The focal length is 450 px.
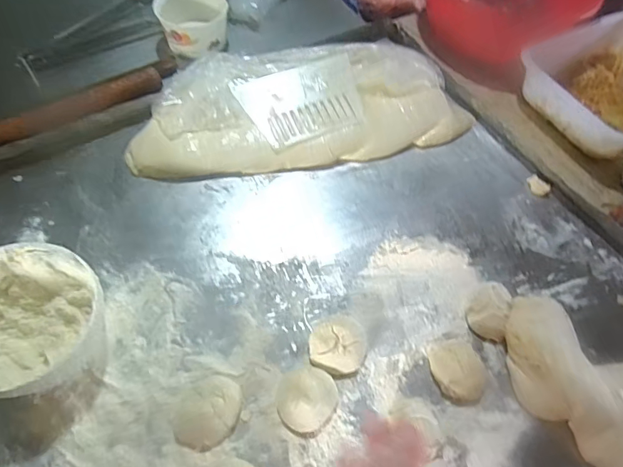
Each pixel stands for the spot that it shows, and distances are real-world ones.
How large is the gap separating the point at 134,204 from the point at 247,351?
10.43 inches

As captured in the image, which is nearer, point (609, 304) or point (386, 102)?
point (609, 304)

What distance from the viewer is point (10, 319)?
19.14 inches

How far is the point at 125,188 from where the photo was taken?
2.074ft

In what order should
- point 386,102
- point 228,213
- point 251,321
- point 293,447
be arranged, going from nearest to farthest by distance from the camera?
point 293,447, point 251,321, point 228,213, point 386,102

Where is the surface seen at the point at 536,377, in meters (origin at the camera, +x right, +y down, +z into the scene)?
(0.244, 0.156, 0.483)

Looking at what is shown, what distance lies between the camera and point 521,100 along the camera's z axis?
792 mm

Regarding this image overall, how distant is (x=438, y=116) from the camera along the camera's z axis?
2.284 ft

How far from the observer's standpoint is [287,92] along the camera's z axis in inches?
26.15

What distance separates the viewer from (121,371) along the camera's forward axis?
500 mm

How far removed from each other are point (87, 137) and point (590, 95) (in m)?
0.835

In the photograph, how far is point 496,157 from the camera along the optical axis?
2.237 feet

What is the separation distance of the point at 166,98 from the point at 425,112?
0.382m

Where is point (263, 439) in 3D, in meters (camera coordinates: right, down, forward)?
(-0.051, 0.216, 0.465)

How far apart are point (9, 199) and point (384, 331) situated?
20.76 inches

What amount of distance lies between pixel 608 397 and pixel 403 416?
0.213 meters

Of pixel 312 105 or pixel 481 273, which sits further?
pixel 312 105

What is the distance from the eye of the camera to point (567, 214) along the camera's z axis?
2.055 ft

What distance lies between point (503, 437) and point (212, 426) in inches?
12.14

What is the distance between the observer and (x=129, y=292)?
21.54 inches

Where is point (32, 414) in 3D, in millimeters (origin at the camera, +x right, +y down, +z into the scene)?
(-292, 190, 470)

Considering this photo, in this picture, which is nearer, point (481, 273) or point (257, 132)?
point (481, 273)

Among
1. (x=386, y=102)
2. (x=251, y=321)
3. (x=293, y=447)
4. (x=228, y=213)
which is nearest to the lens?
(x=293, y=447)
